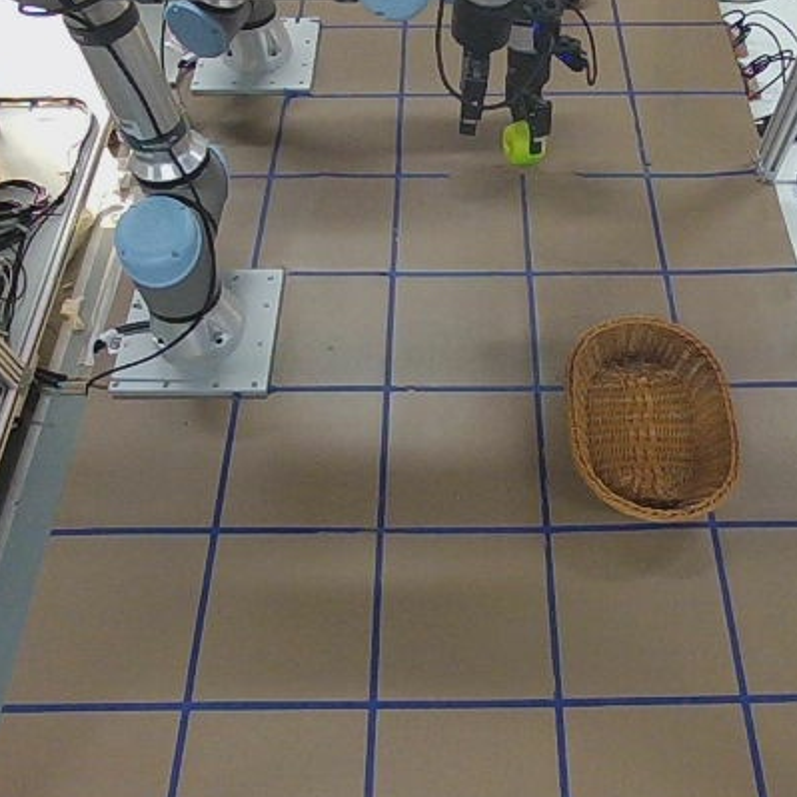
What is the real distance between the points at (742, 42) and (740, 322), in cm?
87.3
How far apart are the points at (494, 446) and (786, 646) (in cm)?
48.5
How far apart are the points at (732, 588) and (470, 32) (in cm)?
79.5
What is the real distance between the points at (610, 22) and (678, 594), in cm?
131.6
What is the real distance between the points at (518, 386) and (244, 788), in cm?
68.2
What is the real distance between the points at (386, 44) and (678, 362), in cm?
101.3
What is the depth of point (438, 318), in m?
1.258
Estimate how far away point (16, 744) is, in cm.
92.7
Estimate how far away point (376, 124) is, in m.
1.502
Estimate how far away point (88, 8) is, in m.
0.731
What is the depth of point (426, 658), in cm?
97.6
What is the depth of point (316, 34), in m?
1.635
